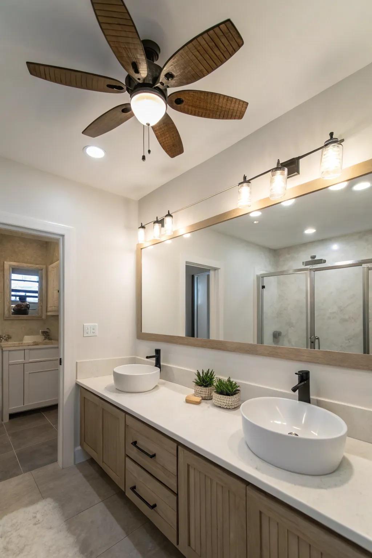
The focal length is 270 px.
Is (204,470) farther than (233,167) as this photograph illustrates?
No

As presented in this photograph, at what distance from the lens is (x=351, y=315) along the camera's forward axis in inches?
50.3

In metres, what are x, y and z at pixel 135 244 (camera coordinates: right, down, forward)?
(-0.51, -0.35, 2.76)

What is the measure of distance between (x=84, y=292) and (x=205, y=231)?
3.91 ft

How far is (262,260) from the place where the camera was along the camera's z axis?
1.65 metres

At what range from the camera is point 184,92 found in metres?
1.18

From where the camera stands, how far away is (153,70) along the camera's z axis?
117 cm

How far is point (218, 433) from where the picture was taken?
1.27 m

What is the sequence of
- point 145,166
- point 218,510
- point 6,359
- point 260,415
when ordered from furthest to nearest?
1. point 6,359
2. point 145,166
3. point 260,415
4. point 218,510

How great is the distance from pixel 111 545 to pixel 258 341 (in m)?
1.38

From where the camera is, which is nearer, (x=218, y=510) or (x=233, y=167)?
(x=218, y=510)

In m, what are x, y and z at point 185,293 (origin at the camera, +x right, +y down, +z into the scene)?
(-0.01, 0.12, 2.15)

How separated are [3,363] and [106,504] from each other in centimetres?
216

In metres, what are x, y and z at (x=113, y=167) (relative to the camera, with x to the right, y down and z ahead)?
(-0.58, -0.89, 2.17)

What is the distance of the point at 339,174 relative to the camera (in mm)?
1240

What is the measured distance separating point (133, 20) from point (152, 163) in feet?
3.34

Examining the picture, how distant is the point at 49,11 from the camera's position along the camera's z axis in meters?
1.04

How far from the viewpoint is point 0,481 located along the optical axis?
2.05 m

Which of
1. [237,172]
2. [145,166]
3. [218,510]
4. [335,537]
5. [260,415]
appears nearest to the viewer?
[335,537]

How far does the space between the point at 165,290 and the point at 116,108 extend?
144 cm

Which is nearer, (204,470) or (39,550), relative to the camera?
(204,470)

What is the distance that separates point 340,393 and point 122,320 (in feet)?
6.20

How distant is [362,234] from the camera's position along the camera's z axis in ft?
4.14
